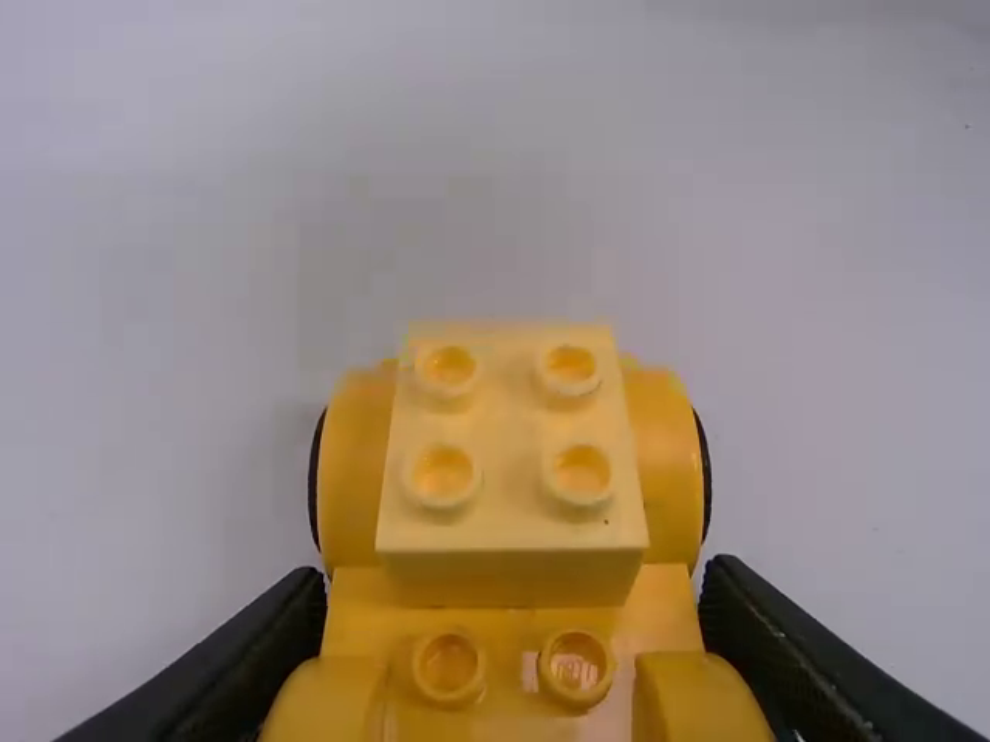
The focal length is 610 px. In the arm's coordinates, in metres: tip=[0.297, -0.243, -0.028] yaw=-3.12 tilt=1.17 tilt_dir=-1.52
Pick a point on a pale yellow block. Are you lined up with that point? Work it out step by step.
Pale yellow block: at (511, 408)
Where the gripper would land if it went straight down: (511, 595)
Error right in the picture ≈ 0.001 m
Error up in the picture ≈ 0.015 m
Picture right, in the arm's axes = (cos(yaw), sin(yaw)) = (cos(-3.12), sin(-3.12)) = (-1.000, -0.022)
Picture up, in the arm's axes = (-sin(yaw), cos(yaw)) = (0.022, -1.000)
Move = error right × picture right + error up × picture up = 0.001 × (-1.000, -0.022) + 0.015 × (0.022, -1.000) = (-0.001, -0.015) m
Target = tip + move = (0.297, -0.243) + (-0.001, -0.015) = (0.296, -0.258) m
Length of the move = √((-0.001)² + (-0.015)²) = 0.015 m
Lined up (within 0.02 m)? 0.015 < 0.02, so yes
